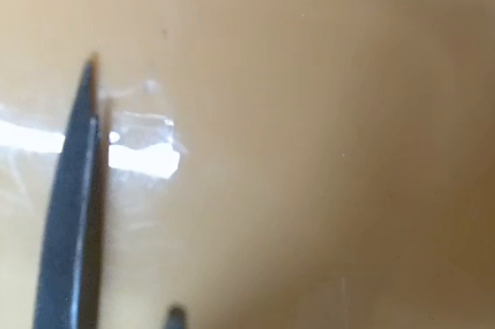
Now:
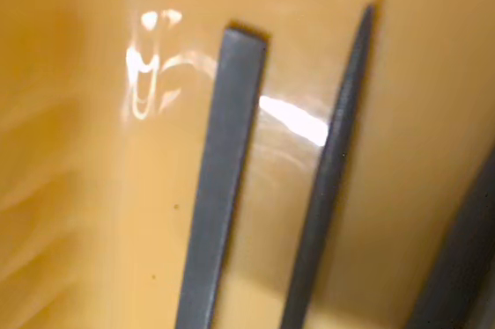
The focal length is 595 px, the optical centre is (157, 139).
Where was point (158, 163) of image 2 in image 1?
out of view
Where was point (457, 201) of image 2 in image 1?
[46, 197]
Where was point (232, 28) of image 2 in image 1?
out of view
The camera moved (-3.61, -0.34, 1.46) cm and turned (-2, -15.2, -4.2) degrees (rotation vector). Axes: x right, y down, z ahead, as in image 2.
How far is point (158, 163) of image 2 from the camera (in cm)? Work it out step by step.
Match in image 1: out of view, so can't triangulate
Estimated depth ≈ 11.1 cm
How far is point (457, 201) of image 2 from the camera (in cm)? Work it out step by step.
Match in image 1: (46, 197)
Lens distortion: small
Corrected for the turn = (46, 197) rotated by (2, 15.2, 4.2) degrees = (202, 173)
Shift in x = 202 − 457 = -255 px
Pixels from centre = 202 − 157 = 45 px
Depth = (focal length × move right − pixels from centre × move ahead) / shift = (595 × (-3.61) − 45 × 1.46) / (-255) = (-2147.95 − 65.7) / (-255) = -2213.65 / (-255) = 8.7 cm
